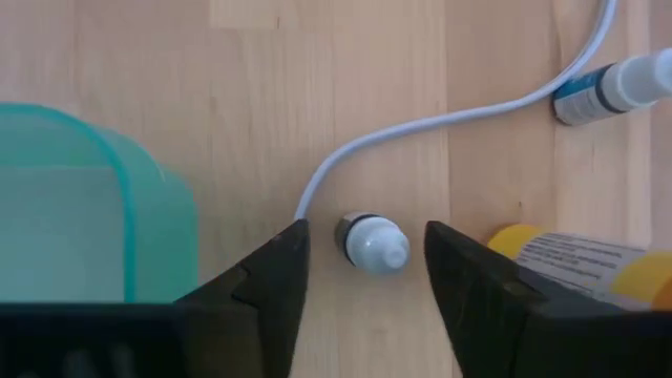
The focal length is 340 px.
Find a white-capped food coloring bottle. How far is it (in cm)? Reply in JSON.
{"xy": [371, 242], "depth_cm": 9.7}
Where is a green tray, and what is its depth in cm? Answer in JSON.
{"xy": [99, 219], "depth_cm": 12.5}
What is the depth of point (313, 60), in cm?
13.4
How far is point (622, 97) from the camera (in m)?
0.119
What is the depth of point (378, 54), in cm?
13.7
